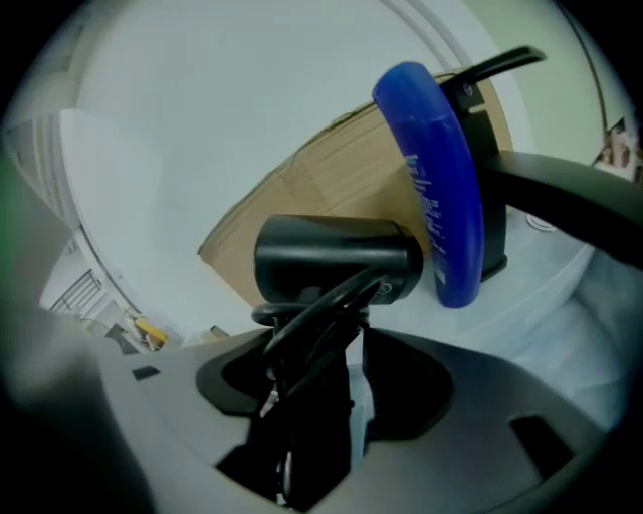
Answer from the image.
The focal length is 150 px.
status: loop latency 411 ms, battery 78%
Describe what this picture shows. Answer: A wide-angle view from a gripper shows a black cylindrical object with a bundled cord, a blue bottle and a piece of brown cardboard on a white surface.
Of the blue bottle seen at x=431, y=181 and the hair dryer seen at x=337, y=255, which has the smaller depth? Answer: The blue bottle
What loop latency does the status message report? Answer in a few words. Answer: 411 ms
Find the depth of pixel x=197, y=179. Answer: ~214 mm
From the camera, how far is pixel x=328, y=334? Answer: ~91 mm
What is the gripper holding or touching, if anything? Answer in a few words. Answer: A black object with a bundled cord
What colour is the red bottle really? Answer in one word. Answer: Blue
